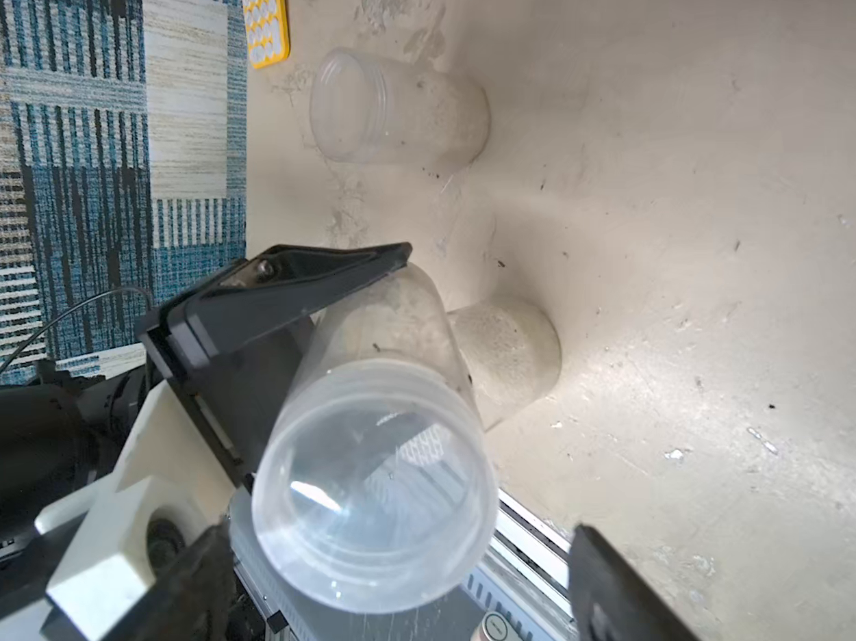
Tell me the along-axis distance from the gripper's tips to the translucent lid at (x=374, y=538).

0.008 m

